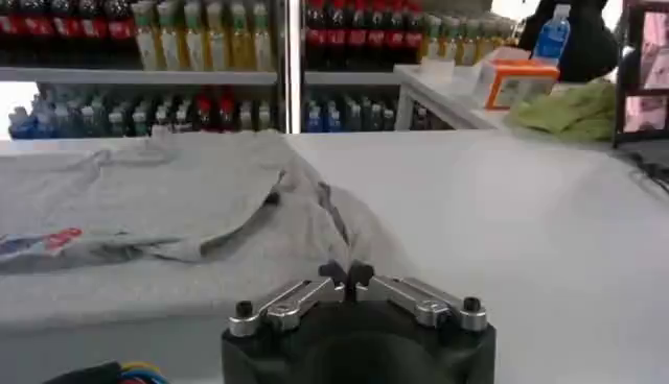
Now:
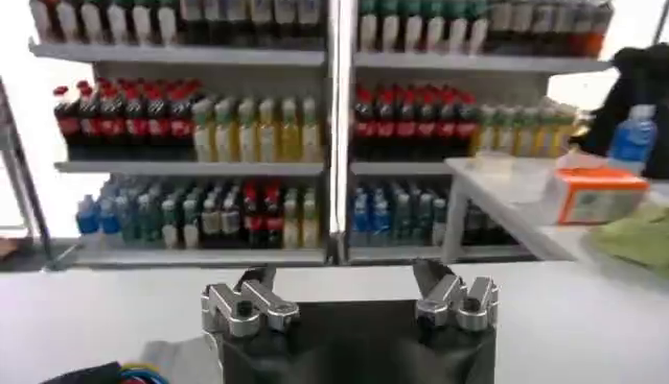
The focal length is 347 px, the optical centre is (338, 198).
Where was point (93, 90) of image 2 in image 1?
out of view
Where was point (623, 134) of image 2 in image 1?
[545, 33]
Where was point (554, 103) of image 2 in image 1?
[495, 16]
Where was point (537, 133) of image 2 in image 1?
[479, 45]
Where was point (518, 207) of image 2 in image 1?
[456, 98]
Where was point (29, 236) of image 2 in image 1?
out of view
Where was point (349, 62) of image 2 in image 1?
out of view
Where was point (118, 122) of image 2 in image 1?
[45, 21]
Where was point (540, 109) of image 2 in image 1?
[483, 20]
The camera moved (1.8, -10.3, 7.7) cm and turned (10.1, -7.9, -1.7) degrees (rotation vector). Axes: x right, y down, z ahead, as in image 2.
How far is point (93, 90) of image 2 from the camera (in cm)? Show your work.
Match in image 1: out of view, so can't triangulate
Depth ≈ 117.6 cm
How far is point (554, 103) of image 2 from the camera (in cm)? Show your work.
Match in image 1: (495, 16)
Lens distortion: small
Without the rotation = (495, 16) rotated by (-10.1, 7.9, 1.7) degrees = (547, 83)
Shift in y = 83 - 103 = -20 px
Pixels from centre = 83 - 198 = -115 px
Depth = (focal length * move down - pixels from centre * move ahead) / shift = (347 * (-10.3) - (-115) * 7.7) / (-20) = (-3574.1 - (-885.5)) / (-20) = -2688.6 / (-20) = 134.4 cm
